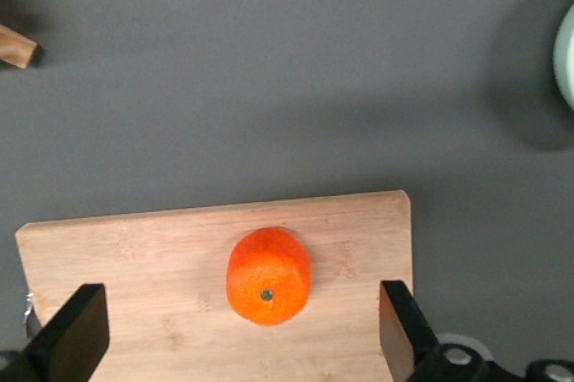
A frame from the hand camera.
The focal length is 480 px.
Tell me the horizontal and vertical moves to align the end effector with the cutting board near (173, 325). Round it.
Left 3 inches; down 5 inches.
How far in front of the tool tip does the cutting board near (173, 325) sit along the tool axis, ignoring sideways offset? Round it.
10 inches.
